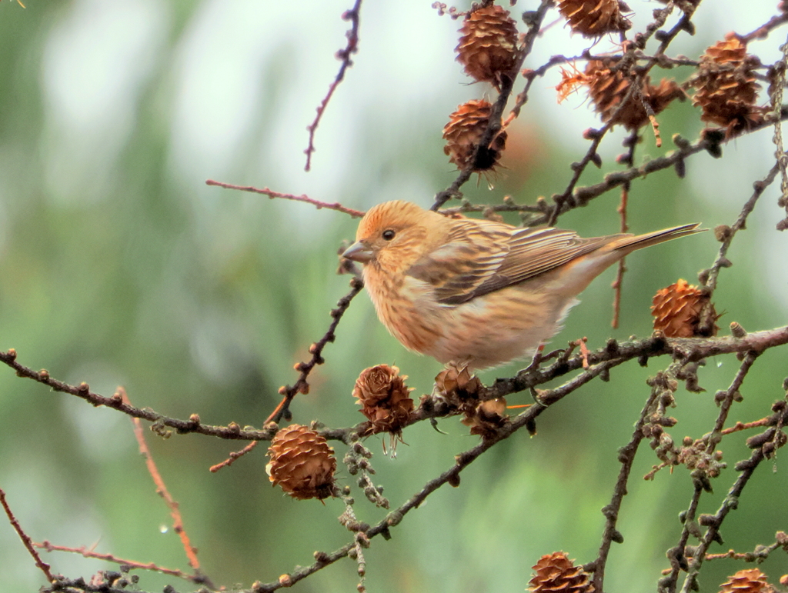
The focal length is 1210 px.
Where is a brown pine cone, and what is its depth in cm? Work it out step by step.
Location: (728, 87)
Edge pixels: (722, 41), (734, 134)
Size in pixels = sqrt((734 - 722)^2 + (134 - 41)^2) = 94 px
True size: about 3.3 cm
Distance from the camera = focal length * true size / size in pixels = 1210 * 3.3 / 94 = 42.5 cm
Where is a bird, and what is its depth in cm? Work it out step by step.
Location: (478, 278)
Edge pixels: (364, 282), (698, 231)
Size in pixels = sqrt((698 - 364)^2 + (282 - 231)^2) = 338 px
True size: about 15.3 cm
Distance from the camera = focal length * true size / size in pixels = 1210 * 15.3 / 338 = 54.8 cm
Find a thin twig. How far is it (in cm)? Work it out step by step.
Location: (166, 496)
Edge pixels: (119, 388), (212, 588)
Size in pixels = sqrt((212 - 119)^2 + (588 - 388)^2) = 221 px
True size: about 8.0 cm
Distance from the camera = focal length * true size / size in pixels = 1210 * 8.0 / 221 = 43.8 cm
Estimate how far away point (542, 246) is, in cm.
55.7
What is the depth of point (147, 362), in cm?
54.4
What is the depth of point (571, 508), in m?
0.451
